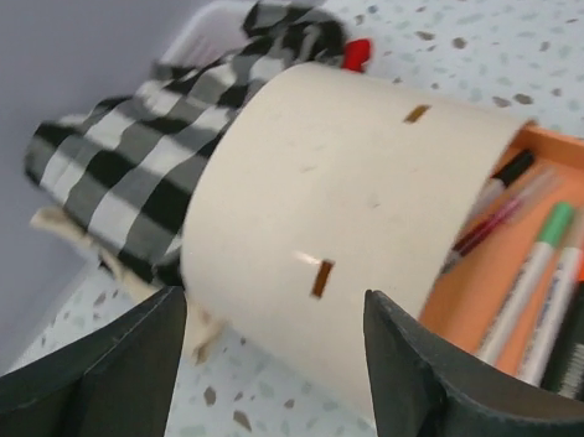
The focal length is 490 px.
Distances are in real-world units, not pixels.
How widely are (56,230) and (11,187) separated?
8.2cm

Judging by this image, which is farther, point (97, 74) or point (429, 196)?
point (97, 74)

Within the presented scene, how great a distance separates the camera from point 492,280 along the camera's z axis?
0.30 metres

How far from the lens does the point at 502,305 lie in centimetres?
28.7

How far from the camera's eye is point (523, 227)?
11.87 inches

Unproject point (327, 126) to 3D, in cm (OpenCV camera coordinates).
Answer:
(2.2, -5.6, 29.5)

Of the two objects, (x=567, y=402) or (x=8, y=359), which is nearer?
(x=567, y=402)

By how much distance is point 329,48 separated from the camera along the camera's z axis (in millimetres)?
474

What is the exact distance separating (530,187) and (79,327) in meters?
0.53

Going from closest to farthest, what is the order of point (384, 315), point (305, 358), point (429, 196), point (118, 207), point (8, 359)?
point (384, 315) < point (429, 196) < point (305, 358) < point (118, 207) < point (8, 359)

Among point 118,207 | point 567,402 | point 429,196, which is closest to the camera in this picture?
point 567,402

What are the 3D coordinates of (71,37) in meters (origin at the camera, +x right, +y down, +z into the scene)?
(-0.225, -0.184, 0.492)

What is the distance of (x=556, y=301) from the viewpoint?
273 millimetres

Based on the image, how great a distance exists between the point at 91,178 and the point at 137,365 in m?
0.40

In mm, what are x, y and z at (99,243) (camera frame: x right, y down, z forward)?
(-180, 23, 455)

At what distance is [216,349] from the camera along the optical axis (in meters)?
0.53

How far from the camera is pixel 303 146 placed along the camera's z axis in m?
0.29

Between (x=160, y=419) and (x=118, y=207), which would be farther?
(x=118, y=207)

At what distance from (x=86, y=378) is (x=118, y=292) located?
557mm

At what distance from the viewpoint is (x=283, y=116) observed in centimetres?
31.0

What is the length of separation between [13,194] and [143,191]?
0.19 meters

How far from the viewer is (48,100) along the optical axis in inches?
20.02

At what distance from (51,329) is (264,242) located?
0.45 metres
